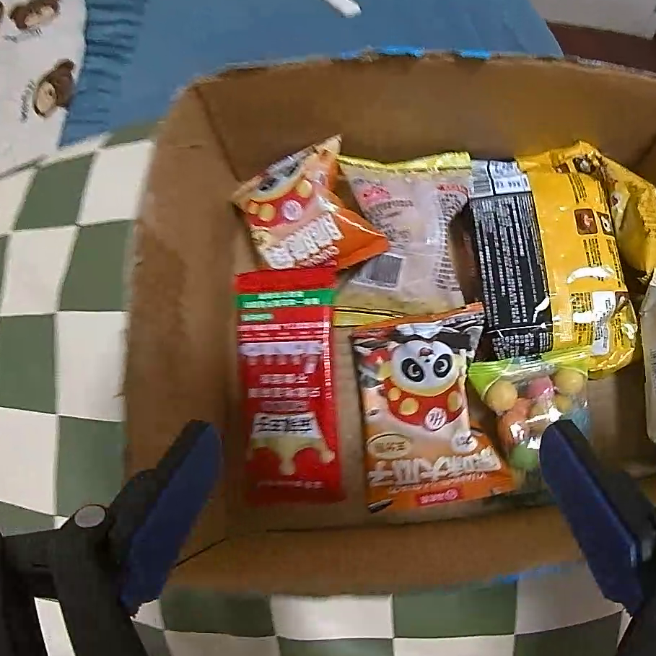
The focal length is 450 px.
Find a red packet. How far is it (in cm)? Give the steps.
Pixel: (289, 388)
Endpoints: (284, 269), (294, 502)
Span in the image = sqrt((294 - 284)^2 + (502 - 269)^2) = 233 px
Real span: about 12.9 cm
Distance = focal length * real span / span in the image = 450 * 12.9 / 233 = 24.9 cm
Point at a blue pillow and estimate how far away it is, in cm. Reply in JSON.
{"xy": [304, 20], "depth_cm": 85.6}
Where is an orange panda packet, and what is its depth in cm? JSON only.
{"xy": [426, 410], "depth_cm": 22.2}
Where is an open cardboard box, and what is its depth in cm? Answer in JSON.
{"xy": [159, 280], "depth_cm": 18.9}
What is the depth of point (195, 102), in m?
0.215
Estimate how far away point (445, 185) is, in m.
0.259
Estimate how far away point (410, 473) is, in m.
0.219
